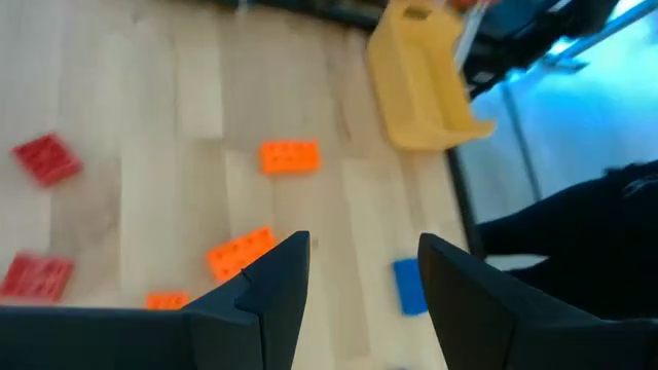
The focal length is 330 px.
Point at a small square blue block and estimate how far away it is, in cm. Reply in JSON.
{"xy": [405, 266], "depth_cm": 40.1}
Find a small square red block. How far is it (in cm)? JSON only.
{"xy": [46, 158], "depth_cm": 26.4}
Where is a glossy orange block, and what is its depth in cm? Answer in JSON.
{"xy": [170, 299], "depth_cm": 27.5}
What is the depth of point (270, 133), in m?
0.387
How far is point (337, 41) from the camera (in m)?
0.485
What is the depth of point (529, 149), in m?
2.113
